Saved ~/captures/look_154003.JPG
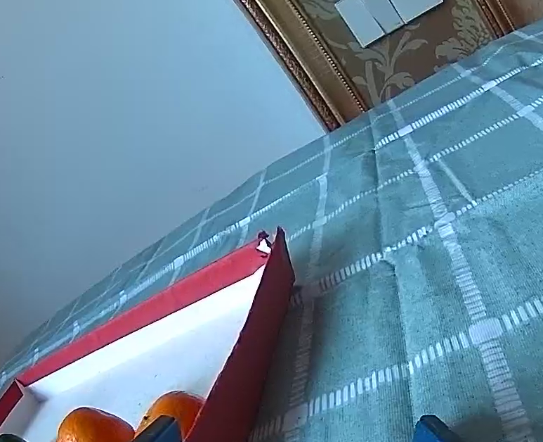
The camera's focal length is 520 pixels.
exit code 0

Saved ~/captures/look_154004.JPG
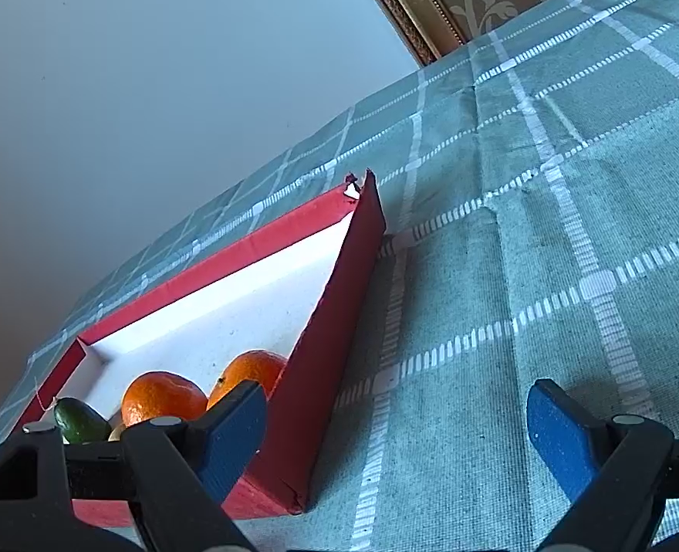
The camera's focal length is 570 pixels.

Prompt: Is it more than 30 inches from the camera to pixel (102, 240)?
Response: yes

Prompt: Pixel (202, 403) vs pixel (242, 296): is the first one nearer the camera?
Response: yes

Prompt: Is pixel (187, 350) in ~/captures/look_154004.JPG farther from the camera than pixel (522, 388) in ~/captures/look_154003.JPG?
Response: yes

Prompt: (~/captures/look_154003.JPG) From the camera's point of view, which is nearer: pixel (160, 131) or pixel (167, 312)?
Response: pixel (167, 312)

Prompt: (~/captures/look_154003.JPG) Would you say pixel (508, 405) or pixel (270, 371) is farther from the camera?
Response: pixel (270, 371)

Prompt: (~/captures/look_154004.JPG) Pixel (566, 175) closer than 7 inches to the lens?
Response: no

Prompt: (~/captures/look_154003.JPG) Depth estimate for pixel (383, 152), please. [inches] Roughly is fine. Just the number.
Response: 18

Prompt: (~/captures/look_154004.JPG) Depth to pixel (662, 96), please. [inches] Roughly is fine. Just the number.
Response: 10

